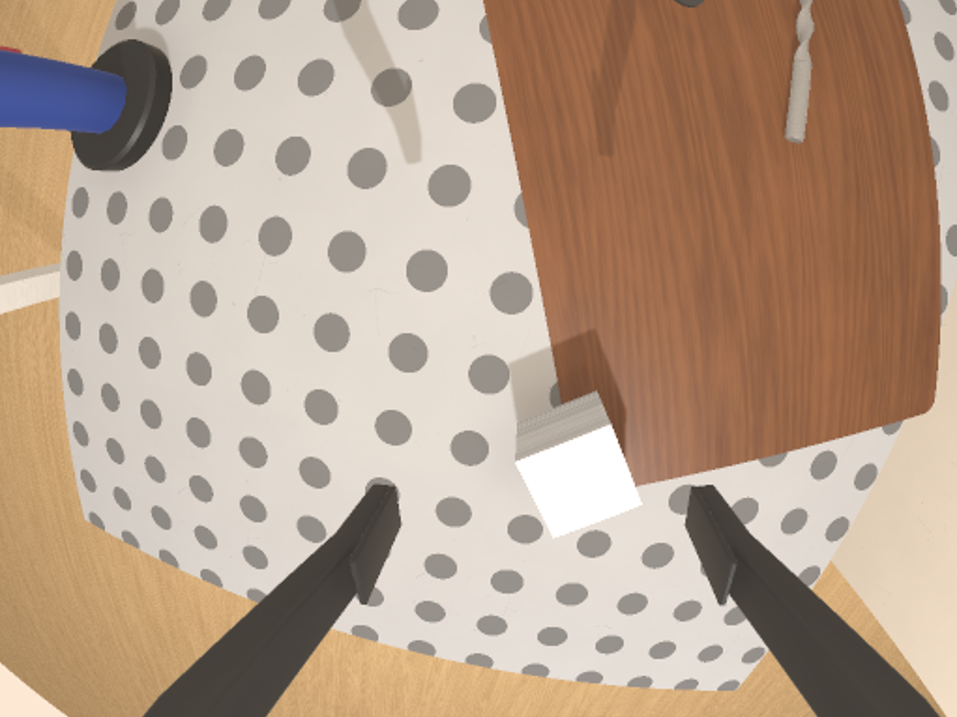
gripper has to go right for the cube? True or false?
True.
In the gripper frame, how far must I translate up or down so I'm aligned with the spot at pixel <90, 360>?
Up: 1.3 centimetres.
if the hand moves 20 centimetres straight ahead, does it still fall short of the drill bit
True or false?
False.
Required end-effector translation to the spot at pixel <390, 77>?
Left: 8.1 centimetres, up: 16.1 centimetres and forward: 14.1 centimetres.
How far do I shift left or right to line up with the drill bit?
Right: 14.4 centimetres.
